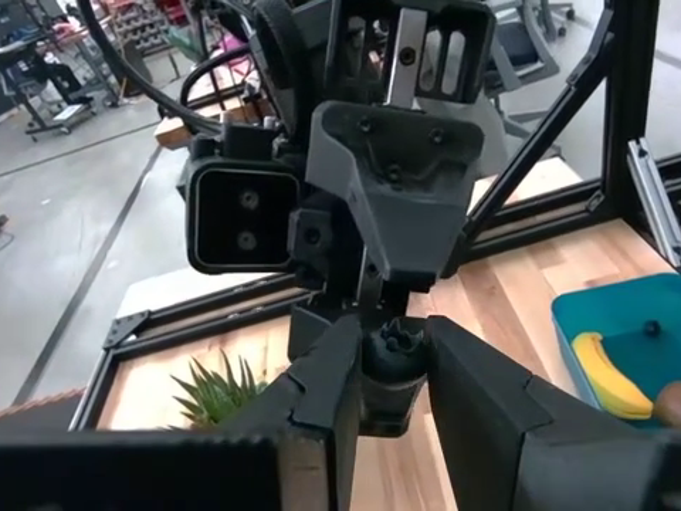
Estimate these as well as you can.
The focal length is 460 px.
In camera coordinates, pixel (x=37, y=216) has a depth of 3.95 metres.
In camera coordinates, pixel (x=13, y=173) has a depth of 5.11 metres.
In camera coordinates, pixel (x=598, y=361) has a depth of 0.43 metres.
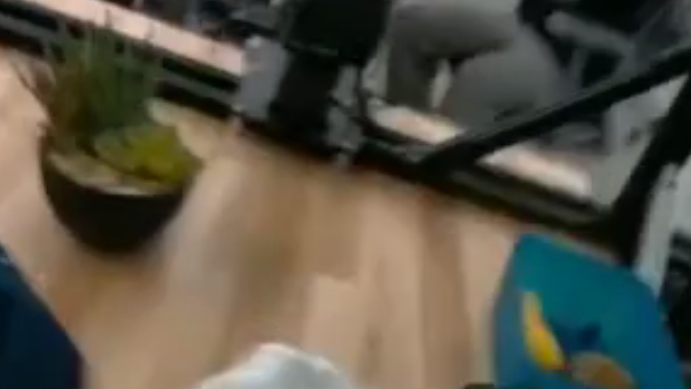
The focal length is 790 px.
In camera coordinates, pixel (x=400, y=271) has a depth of 0.68 metres.
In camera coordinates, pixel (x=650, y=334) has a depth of 0.61 metres.
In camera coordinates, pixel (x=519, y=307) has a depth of 0.58 metres.
